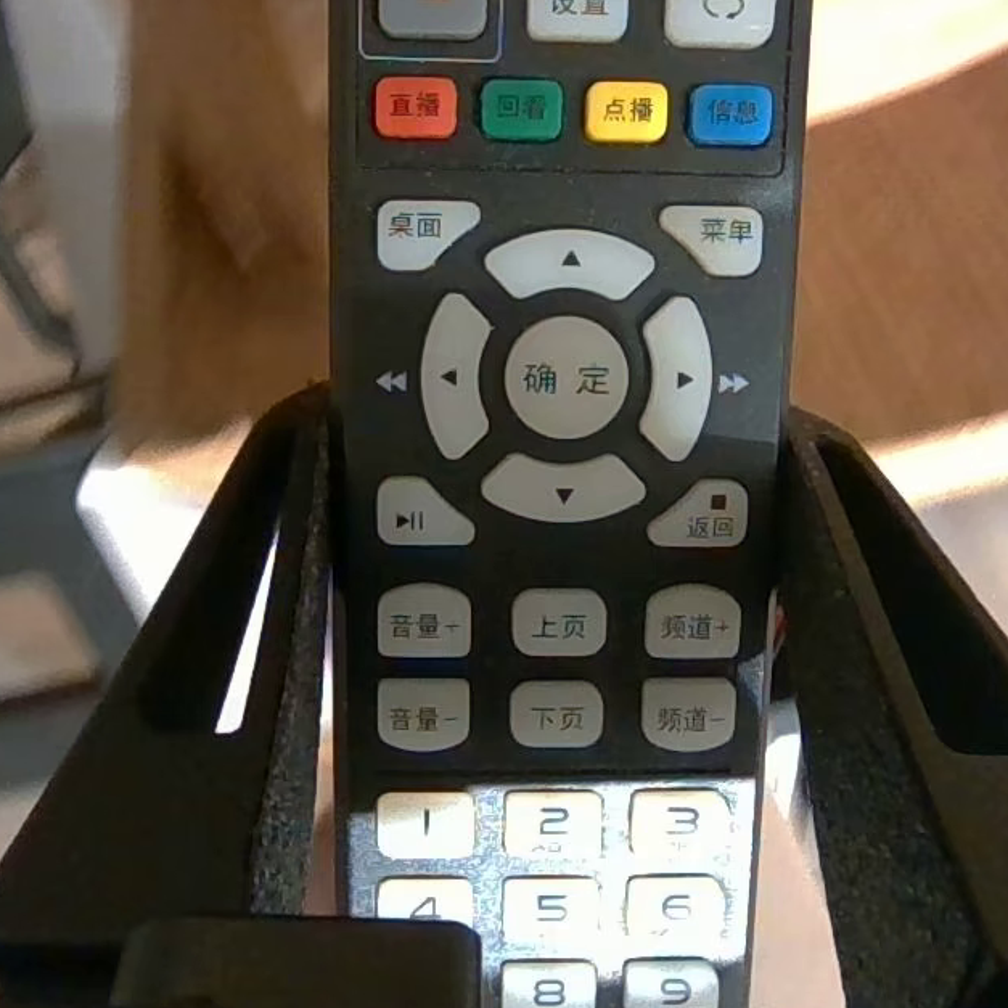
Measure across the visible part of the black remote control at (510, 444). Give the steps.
Physical size ~ 4.3 cm
Edges: (336, 444), (778, 444)
Apparent size = 778 - 336 = 442 px
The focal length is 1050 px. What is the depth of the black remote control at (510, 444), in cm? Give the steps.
Depth = focal length * physical size / apparent size = 1050 * 4.3 / 442 = 10.2 cm
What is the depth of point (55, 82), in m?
0.474
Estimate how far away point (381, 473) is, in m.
0.100
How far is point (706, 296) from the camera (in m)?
0.100
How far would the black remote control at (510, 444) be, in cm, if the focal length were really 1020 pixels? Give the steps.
Depth = focal length * physical size / apparent size = 1020 * 4.3 / 442 = 9.9 cm
